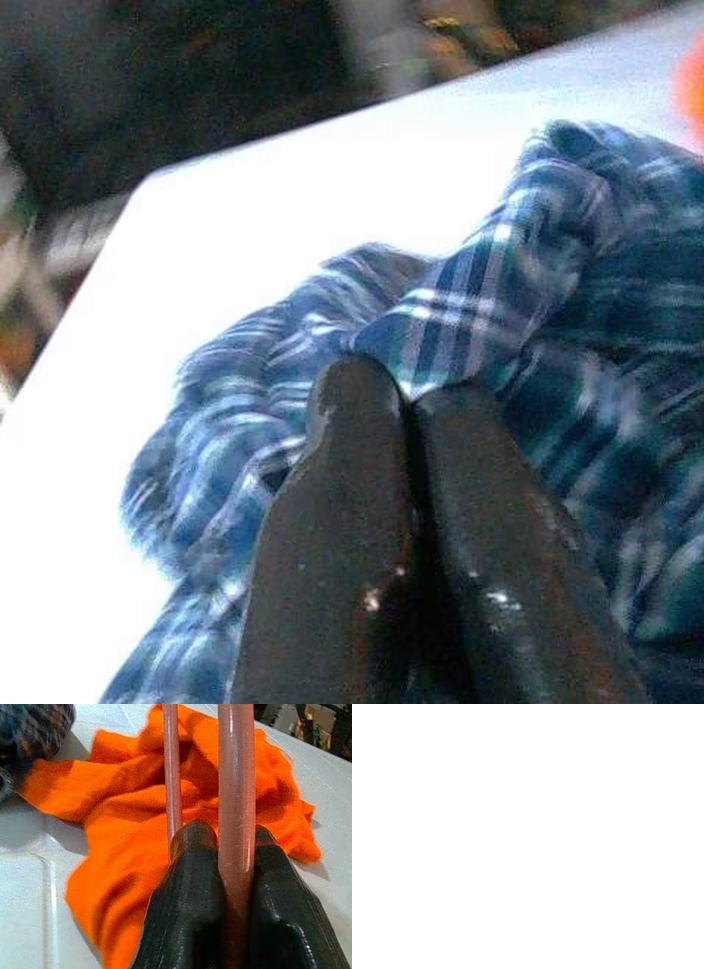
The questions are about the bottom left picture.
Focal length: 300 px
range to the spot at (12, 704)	21.6 cm
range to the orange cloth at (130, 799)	19.3 cm
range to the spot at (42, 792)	22.4 cm
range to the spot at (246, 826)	6.5 cm
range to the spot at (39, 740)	23.6 cm
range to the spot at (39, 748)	24.0 cm
